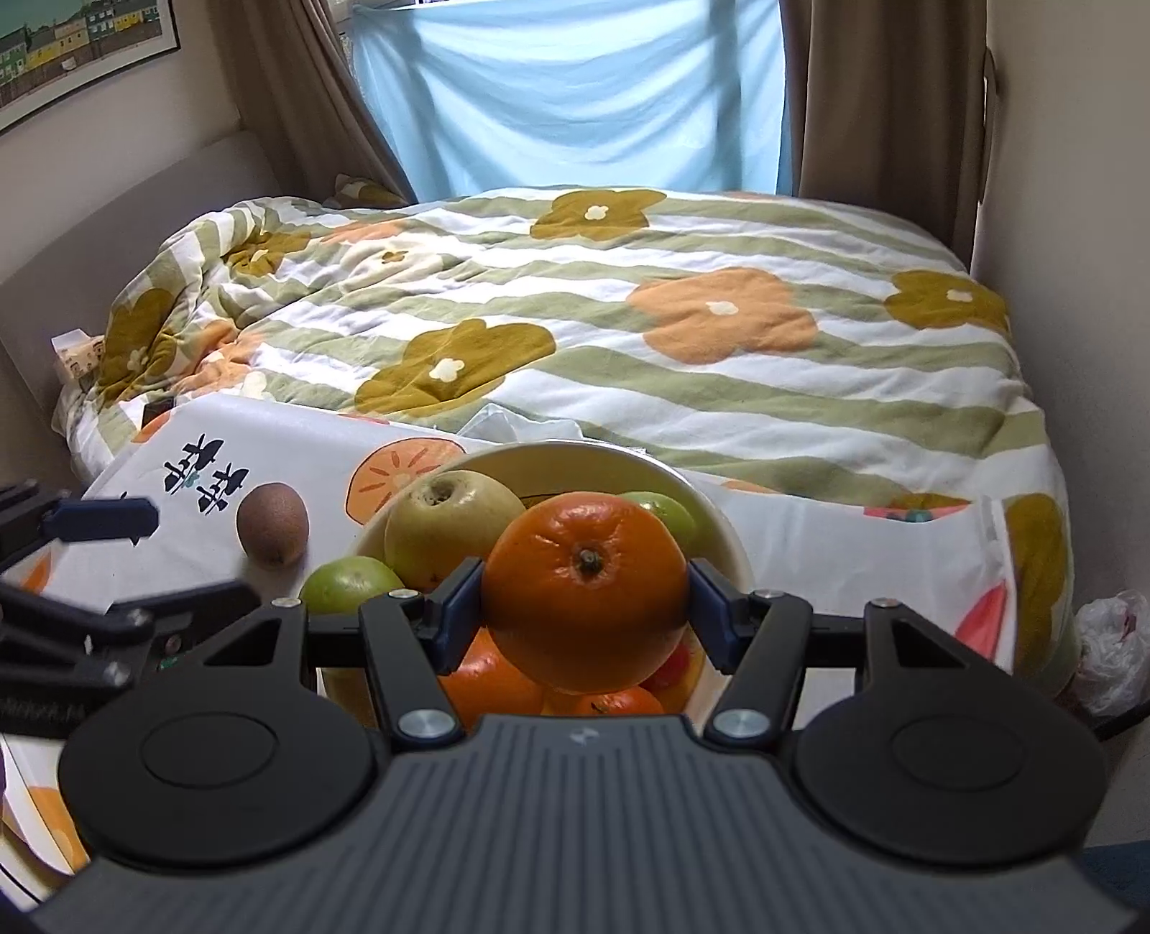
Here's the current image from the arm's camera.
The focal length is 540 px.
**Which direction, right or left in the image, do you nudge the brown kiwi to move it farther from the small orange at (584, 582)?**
Left

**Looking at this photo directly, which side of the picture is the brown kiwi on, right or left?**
Left

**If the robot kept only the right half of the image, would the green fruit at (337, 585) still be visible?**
No

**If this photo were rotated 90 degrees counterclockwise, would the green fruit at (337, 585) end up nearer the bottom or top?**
Bottom

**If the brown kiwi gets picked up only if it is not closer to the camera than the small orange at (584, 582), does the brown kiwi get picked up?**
Yes

